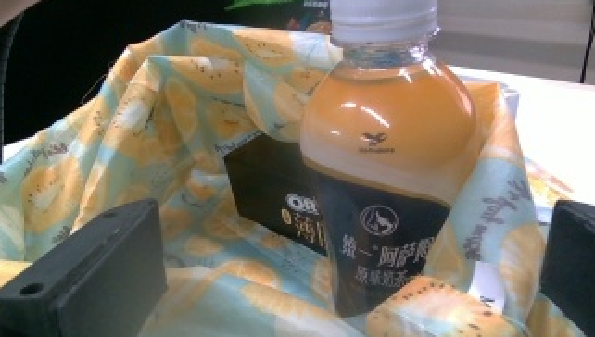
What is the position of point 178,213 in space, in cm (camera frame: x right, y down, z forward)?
(-8.4, 3.3, 29.0)

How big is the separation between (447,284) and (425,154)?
0.04 metres

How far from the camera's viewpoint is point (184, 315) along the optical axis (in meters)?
0.09

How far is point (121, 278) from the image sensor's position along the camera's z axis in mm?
71

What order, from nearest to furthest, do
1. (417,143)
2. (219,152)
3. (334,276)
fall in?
1. (417,143)
2. (334,276)
3. (219,152)

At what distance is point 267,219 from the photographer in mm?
278

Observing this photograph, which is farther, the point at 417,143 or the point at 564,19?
the point at 564,19

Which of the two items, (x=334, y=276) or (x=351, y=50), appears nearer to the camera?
(x=351, y=50)

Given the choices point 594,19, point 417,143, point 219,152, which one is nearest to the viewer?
point 417,143

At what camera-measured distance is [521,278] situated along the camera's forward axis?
0.10m

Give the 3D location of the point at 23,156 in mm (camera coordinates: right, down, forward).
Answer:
(-136, -6, 205)

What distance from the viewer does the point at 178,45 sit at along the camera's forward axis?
0.24 m

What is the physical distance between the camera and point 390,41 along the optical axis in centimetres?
11.0

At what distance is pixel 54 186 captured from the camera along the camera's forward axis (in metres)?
0.21

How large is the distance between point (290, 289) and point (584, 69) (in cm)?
146.2

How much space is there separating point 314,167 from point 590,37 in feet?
4.87

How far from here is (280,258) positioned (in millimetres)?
257

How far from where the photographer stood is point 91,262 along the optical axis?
2.57 inches

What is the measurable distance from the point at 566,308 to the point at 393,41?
0.253 ft

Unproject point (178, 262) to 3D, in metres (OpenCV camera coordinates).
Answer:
(-0.078, 0.062, 0.268)

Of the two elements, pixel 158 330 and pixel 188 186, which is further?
pixel 188 186

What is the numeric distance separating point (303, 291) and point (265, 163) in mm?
82

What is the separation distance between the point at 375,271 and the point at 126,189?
13.8 centimetres
